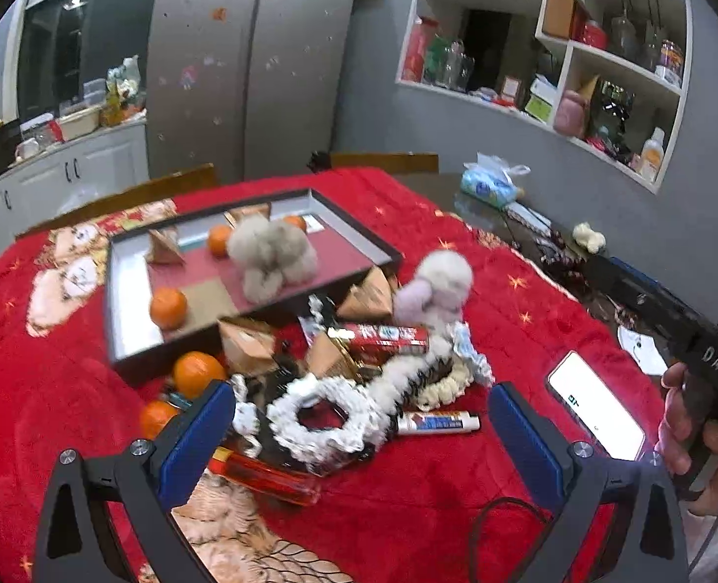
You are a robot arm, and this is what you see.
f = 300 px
**Question:** Which is the more faraway one, the red plush tablecloth at column 407, row 497 or the grey-beige plush toy at column 272, row 255?
**Answer:** The grey-beige plush toy

**Question:** Which is the more faraway one, the surface at column 131, row 246 or the dark cap at column 439, row 424?
**Answer:** The surface at column 131, row 246

**Question:** Which is the more faraway one, the shallow dark-rimmed rectangular tray at column 359, row 231 or the surface at column 430, row 181?
**Answer:** The surface at column 430, row 181

**Question:** Which is the more faraway one, the surface at column 548, row 114 or the surface at column 265, row 98?
**Answer:** The surface at column 265, row 98

**Question:** Which is the more faraway one, the surface at column 227, row 276 or the surface at column 324, row 553?
**Answer:** The surface at column 227, row 276

**Question:** For this image, determine the depth of the surface at column 225, row 255.
**Answer:** 33.2 cm

